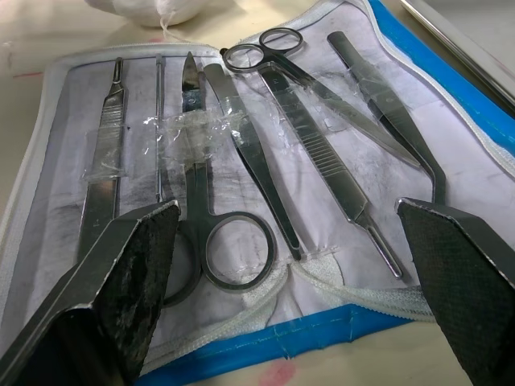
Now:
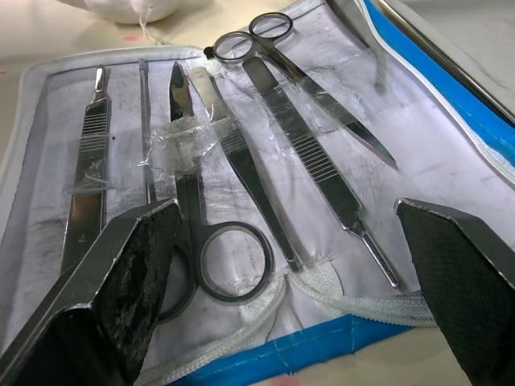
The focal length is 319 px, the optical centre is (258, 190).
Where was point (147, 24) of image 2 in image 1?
[170, 26]
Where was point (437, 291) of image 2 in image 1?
on the gripper
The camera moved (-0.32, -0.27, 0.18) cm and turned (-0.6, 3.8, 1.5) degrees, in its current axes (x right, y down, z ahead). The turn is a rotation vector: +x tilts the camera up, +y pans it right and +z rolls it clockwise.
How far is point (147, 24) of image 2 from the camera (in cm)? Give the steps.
In image 1: (170, 26)
Lens distortion: small
Corrected for the turn = (170, 26) rotated by (0.6, -3.8, -1.5) degrees = (142, 21)
Shift in x = 142 - 147 = -5 px, too small to triangulate
Depth by eye ≈ 19.4 cm
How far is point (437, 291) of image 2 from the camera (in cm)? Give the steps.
In image 1: it moves with the camera, so can't triangulate
Depth by eye ≈ 7.7 cm
